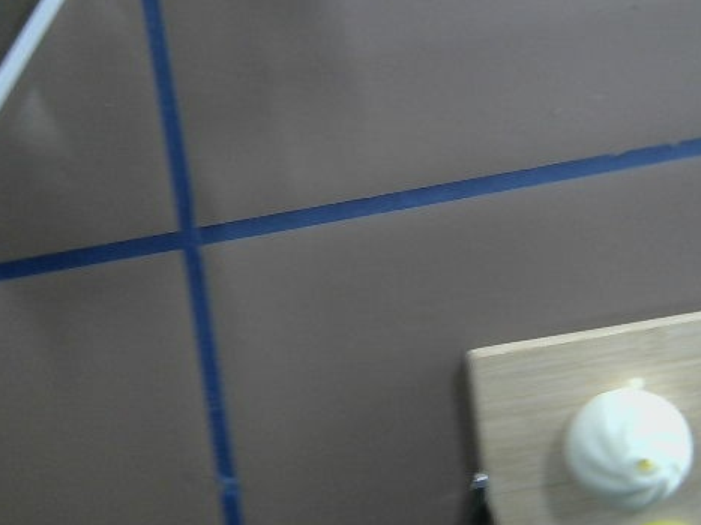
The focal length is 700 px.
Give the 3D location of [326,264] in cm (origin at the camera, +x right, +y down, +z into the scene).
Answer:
(-1.3, 0.1, 38.0)

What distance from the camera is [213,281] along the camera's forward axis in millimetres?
383

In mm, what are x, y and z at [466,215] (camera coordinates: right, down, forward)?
(63, -26, 377)

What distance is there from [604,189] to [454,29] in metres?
0.120

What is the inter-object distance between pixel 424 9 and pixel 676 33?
140 millimetres

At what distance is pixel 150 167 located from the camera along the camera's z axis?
0.385 metres

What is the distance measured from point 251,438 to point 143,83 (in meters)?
0.201

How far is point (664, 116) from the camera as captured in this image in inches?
14.65

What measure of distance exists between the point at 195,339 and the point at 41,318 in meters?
0.084

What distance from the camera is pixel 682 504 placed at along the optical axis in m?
0.357

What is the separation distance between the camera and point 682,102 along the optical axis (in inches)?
14.63

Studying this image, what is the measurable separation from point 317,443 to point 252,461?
36 millimetres

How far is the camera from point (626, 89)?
0.373 metres

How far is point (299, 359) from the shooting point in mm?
381

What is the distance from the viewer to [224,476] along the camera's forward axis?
0.384 metres

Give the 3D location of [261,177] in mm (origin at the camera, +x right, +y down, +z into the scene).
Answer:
(-48, -46, 382)

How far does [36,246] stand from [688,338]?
0.351m

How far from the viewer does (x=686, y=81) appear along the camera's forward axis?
37.1 cm
